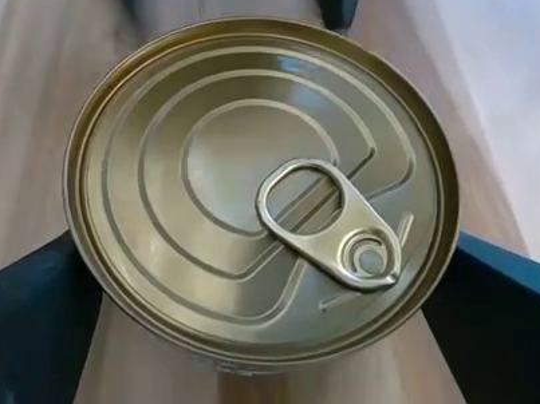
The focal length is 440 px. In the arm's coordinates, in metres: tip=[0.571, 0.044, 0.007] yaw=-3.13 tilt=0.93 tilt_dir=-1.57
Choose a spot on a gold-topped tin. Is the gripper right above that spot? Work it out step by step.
Gold-topped tin: at (261, 190)
Going straight down, the gripper lands at: (261, 237)
Gap right in the image ≈ -0.003 m
Gap up in the image ≈ -0.002 m
Image right, in the arm's axes = (cos(yaw), sin(yaw)) = (cos(-3.13), sin(-3.13)) = (-1.000, -0.012)
Image up, in the arm's axes = (-sin(yaw), cos(yaw)) = (0.012, -1.000)
Move = gap right × image right + gap up × image up = -0.003 × (-1.000, -0.012) + (-0.002) × (0.012, -1.000) = (0.003, 0.002) m
Target = tip + move = (0.571, 0.044) + (0.003, 0.002) = (0.574, 0.046) m
Length of the move = √(0.003² + 0.002²) = 0.004 m
Lined up (within 0.02 m)? 0.004 < 0.02, so yes
